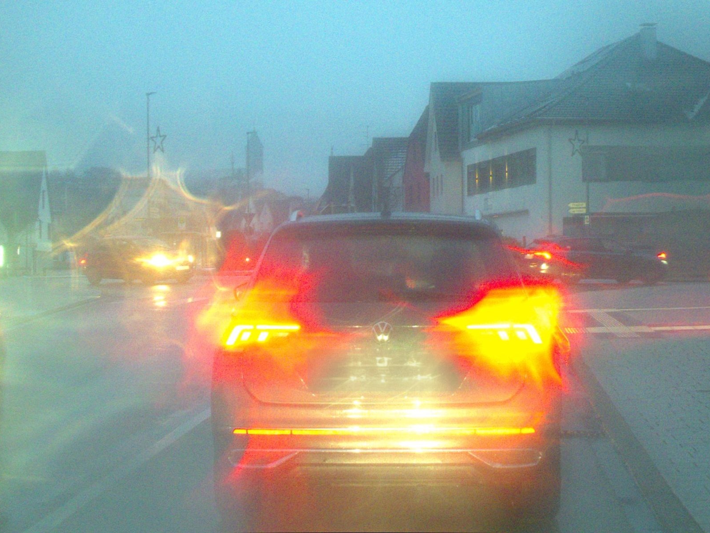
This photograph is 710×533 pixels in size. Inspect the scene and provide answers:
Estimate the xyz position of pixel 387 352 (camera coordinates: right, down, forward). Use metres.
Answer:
(0.16, 0.40, 7.23)

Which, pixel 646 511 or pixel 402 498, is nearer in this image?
pixel 402 498

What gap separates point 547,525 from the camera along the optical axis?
7.66 m

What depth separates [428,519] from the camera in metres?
7.50

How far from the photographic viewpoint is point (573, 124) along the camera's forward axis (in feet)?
237

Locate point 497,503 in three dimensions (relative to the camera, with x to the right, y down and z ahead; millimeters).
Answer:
(669, 1105, 7129)

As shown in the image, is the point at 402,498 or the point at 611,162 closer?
the point at 402,498

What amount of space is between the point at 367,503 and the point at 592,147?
66.8 m

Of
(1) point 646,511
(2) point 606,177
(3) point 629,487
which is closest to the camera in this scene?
(1) point 646,511

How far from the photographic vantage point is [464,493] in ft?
23.4

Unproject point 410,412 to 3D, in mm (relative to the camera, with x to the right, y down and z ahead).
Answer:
(261, 684, 7183)

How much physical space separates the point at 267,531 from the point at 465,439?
1.05 meters

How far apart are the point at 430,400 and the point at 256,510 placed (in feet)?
3.22

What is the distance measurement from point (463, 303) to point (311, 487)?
1.12m

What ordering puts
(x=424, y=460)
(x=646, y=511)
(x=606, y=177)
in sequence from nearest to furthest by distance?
(x=424, y=460), (x=646, y=511), (x=606, y=177)

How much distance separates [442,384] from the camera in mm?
7178

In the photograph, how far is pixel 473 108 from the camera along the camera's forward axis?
727 centimetres

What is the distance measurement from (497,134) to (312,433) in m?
1.64

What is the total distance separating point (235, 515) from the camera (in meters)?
7.21

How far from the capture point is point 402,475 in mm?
7132

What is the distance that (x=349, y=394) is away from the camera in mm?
7241

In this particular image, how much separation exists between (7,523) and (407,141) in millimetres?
3038

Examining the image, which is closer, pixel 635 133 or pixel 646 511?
pixel 646 511
